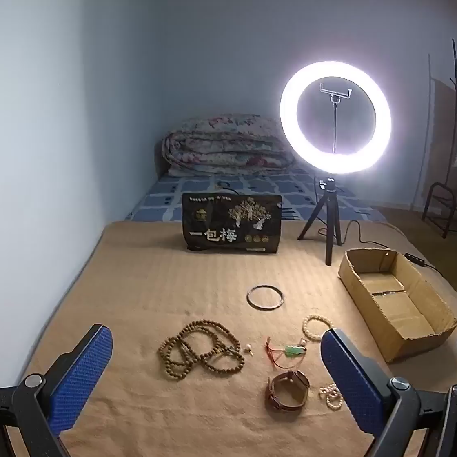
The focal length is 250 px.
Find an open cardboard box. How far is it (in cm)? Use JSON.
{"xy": [396, 301], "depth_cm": 43.0}
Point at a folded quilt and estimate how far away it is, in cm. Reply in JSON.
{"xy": [226, 146], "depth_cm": 121.4}
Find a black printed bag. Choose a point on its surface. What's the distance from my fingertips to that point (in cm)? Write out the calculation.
Where the fingertips would meet: pixel (213, 322), depth ≈ 13.1 cm
Black printed bag: pixel (232, 223), depth ≈ 59.2 cm
Ahead = object depth - fingertip depth = 59.2 - 13.1 = 46.1 cm
Right of the fingertips ≈ 4.3 cm
Down from the fingertips ≈ -11.4 cm
Total distance = √(ahead² + right² + down²) = √(46.1² + 4.3² + (-11.4)²) = 47.7 cm
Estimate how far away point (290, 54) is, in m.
1.223
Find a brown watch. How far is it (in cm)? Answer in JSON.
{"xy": [288, 391], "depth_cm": 30.7}
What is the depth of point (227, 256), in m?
0.605
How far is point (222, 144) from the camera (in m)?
1.206
